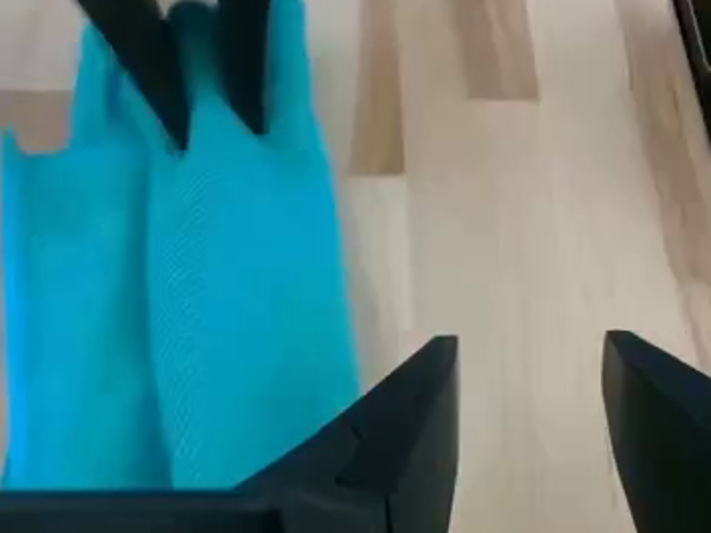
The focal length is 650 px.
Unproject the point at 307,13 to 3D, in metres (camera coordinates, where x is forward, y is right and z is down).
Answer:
(0.208, -0.015, -0.080)

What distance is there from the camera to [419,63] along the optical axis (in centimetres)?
20.3

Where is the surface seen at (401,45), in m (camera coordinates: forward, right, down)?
(0.205, 0.015, -0.070)

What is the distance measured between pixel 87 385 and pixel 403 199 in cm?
9.2

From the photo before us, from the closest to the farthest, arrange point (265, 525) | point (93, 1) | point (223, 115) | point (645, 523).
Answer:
1. point (265, 525)
2. point (645, 523)
3. point (93, 1)
4. point (223, 115)

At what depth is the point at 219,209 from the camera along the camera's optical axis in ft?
0.581

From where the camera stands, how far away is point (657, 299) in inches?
6.94

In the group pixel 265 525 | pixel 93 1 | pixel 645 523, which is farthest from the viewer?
pixel 93 1

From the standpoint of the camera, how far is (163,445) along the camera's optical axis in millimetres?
162

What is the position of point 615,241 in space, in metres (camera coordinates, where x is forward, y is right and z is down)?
(0.183, 0.077, -0.007)

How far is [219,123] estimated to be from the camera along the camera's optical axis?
0.186 metres

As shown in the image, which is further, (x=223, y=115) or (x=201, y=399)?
(x=223, y=115)

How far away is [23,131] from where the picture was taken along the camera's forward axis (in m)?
0.191

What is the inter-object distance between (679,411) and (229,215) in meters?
0.131

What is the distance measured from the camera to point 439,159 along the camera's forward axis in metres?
0.191

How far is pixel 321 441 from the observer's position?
0.071 metres

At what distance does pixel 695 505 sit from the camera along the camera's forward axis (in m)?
0.067

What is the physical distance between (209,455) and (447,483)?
0.272ft

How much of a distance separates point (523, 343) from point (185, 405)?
86mm

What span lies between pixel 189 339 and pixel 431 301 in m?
0.061

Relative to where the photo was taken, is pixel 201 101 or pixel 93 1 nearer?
pixel 93 1

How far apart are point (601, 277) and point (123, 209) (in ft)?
0.433

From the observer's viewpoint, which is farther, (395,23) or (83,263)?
(395,23)
